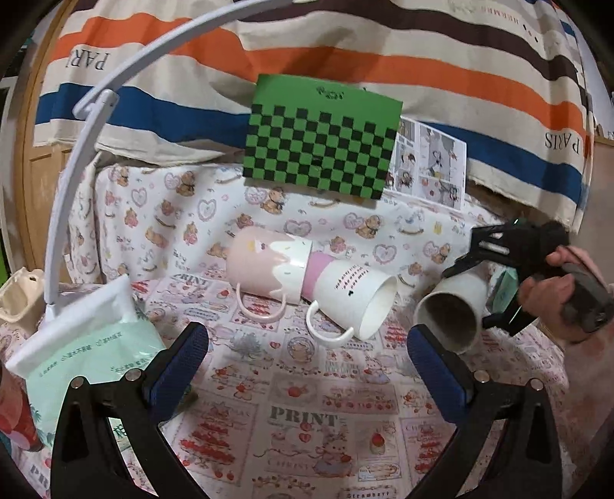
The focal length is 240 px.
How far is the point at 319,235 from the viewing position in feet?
1.044

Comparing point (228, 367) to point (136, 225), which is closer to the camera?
point (228, 367)

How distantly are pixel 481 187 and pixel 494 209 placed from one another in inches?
2.73

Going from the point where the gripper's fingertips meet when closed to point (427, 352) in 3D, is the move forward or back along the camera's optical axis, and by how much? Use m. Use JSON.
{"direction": "back", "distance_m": 0.048}

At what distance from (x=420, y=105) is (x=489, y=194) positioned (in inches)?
10.36

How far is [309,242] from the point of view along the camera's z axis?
0.276 metres

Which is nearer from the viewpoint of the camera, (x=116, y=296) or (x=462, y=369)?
(x=462, y=369)

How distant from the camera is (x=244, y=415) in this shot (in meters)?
0.147

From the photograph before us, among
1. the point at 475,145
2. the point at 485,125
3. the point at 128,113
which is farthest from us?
the point at 475,145

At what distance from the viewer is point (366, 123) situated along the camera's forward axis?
234 millimetres

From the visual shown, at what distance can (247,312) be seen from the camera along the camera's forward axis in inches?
9.63

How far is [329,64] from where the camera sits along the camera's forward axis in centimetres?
28.1

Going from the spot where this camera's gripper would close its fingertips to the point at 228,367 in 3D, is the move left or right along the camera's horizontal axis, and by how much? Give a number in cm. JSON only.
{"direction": "left", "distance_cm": 6.9}

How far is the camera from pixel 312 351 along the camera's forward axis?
8.98 inches

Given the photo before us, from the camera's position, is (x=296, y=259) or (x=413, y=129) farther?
(x=413, y=129)

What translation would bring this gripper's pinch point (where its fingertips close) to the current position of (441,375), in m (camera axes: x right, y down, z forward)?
(0.050, 0.009, -0.062)

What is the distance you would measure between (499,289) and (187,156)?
594 millimetres

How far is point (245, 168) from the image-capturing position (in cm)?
26.2

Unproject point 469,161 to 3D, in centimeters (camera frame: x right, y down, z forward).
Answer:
(34.6, -20.2, 38.0)

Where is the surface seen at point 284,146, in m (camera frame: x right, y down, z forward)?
(-0.024, -0.126, 0.250)

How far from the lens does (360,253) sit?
33.4cm

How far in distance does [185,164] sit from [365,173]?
25.0 centimetres

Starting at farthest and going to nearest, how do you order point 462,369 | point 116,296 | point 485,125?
point 485,125
point 116,296
point 462,369

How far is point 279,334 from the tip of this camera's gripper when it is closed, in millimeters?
126

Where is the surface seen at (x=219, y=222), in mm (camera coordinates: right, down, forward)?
(-116, -45, 300)

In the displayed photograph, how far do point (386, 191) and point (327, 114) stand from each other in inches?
7.18

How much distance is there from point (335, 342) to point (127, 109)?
0.417 meters
